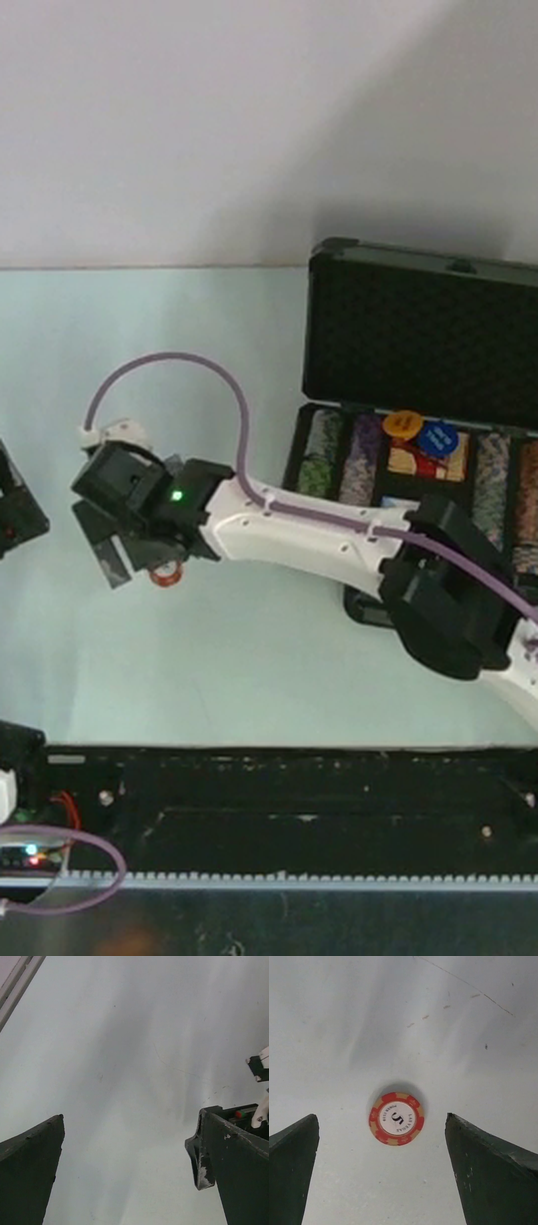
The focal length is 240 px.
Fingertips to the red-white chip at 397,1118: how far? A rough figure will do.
About 33 mm.
